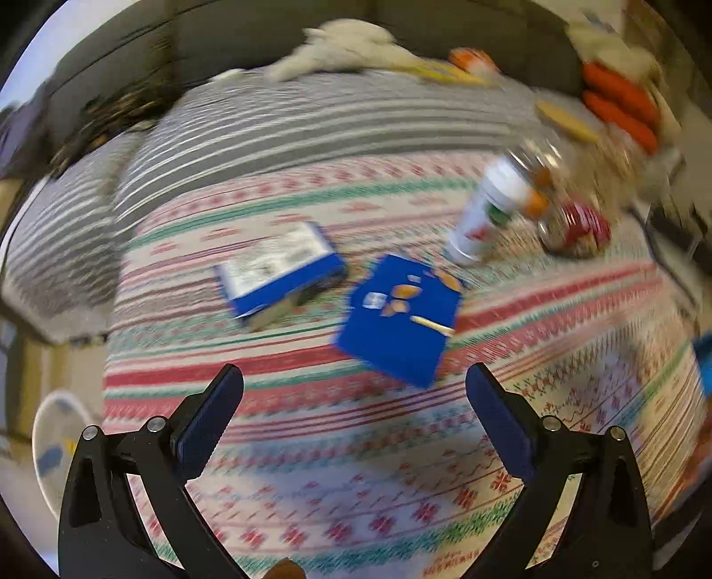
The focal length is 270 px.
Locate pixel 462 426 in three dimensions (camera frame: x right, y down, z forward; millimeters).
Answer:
(71, 90, 158)

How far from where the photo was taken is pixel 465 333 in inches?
7.65

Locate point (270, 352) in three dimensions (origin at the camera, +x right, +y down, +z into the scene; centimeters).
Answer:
(-6.0, 4.4, 18.5)

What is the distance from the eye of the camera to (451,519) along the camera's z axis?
0.12 metres

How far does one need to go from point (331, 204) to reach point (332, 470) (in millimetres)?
229

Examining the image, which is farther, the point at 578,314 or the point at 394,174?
the point at 394,174

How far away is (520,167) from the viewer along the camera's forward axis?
0.448ft

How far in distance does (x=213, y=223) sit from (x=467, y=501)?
0.32 m

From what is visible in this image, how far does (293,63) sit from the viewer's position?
0.38 m

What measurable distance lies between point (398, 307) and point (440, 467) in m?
0.11

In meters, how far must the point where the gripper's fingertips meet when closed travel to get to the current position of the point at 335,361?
0.06

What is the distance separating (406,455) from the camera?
0.15m

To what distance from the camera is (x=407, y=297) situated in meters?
0.19

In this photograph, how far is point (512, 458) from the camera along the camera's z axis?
0.06 meters

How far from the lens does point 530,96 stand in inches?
17.22

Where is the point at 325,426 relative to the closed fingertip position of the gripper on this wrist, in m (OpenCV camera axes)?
(-0.020, 0.051, 0.029)

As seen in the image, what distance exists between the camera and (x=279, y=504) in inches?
5.10

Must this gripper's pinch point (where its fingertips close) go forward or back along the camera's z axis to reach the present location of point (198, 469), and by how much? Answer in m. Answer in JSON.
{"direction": "back", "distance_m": 0.067}

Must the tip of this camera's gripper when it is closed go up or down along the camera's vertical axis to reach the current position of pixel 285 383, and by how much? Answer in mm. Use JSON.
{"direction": "down", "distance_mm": 27}

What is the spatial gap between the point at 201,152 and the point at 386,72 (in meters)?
0.34

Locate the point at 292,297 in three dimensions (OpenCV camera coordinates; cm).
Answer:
(-4.6, 0.5, 19.3)

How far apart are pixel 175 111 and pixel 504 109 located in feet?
2.04

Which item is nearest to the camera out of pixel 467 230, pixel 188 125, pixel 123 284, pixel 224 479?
pixel 224 479

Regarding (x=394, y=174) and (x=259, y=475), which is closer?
(x=259, y=475)

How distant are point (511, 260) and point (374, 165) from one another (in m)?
0.18

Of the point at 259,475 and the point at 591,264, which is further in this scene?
the point at 591,264

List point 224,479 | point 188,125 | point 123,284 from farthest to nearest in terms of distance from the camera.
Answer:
point 188,125
point 123,284
point 224,479
